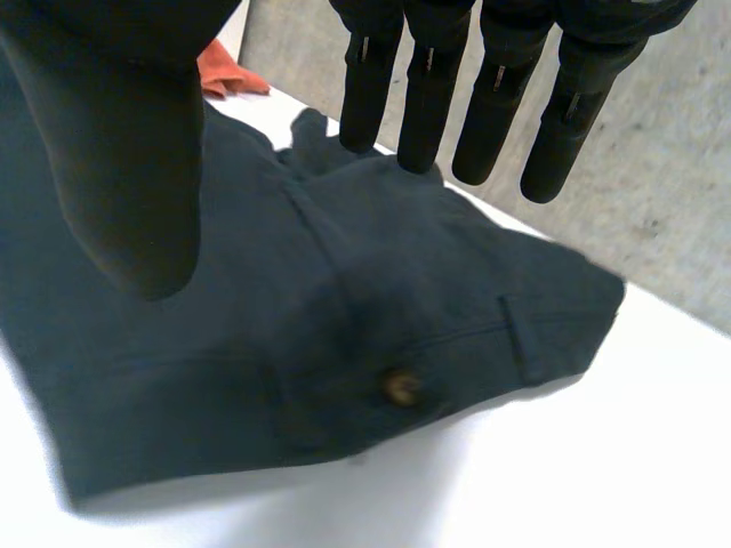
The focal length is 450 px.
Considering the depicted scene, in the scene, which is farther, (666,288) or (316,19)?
(316,19)

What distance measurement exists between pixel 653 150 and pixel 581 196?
91mm

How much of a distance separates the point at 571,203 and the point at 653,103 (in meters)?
0.139

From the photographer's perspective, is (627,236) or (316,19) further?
(316,19)

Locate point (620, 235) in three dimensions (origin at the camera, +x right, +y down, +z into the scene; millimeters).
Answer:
(319, -42, 550)

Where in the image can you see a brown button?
(400, 388)

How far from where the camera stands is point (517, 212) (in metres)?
0.620

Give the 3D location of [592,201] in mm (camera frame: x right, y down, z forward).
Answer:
(289, -86, 560)

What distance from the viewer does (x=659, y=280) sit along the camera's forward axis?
53.7cm

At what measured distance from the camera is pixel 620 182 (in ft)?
1.760

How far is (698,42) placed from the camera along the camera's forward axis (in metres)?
0.466

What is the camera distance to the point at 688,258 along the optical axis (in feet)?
1.693

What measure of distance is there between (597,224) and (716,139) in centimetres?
14.5

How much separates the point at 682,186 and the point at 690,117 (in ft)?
0.245

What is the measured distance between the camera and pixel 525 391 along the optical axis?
266 mm

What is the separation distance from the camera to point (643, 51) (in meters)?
0.495

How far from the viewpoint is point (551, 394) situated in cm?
27.0
